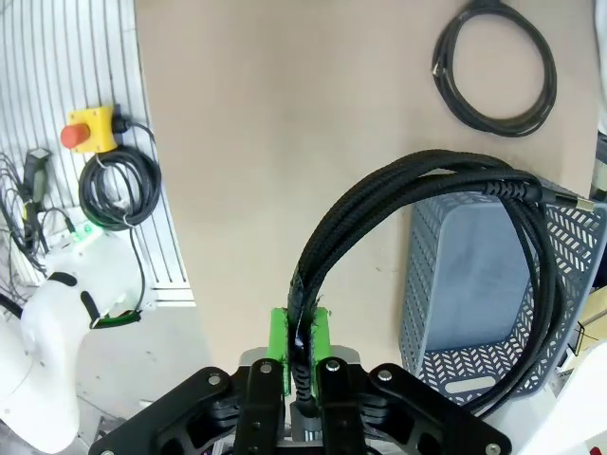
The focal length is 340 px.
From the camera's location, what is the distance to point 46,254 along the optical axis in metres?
0.551

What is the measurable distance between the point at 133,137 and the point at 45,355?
382 mm

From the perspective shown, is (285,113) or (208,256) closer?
(285,113)

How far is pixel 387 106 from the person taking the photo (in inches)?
13.89

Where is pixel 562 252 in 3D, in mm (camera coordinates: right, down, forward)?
(338, 23, 354)

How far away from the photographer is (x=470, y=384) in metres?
0.429

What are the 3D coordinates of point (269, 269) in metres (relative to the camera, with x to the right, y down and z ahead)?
(-0.044, 0.046, 0.449)

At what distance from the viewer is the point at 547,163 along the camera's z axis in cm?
36.6

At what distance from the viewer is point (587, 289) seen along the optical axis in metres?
0.305

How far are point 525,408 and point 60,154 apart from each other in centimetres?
138.8

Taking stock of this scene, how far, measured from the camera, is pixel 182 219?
1.383 ft

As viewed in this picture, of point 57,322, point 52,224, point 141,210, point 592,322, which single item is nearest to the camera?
point 57,322

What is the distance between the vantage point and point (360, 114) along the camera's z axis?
358 millimetres

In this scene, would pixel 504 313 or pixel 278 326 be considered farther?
pixel 504 313

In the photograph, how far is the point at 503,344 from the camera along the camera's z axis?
486 millimetres

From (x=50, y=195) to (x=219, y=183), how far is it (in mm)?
450

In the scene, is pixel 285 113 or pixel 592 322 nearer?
pixel 285 113

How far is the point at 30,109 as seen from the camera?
1.598ft

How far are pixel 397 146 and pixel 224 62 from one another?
8.54 inches

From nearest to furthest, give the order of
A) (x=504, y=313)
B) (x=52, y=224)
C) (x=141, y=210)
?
1. (x=504, y=313)
2. (x=141, y=210)
3. (x=52, y=224)

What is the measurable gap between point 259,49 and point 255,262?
26.2 cm

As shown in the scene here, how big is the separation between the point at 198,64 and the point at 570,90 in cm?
46.6

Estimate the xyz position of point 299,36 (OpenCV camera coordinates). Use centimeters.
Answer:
(-0.4, -21.2, 32.3)
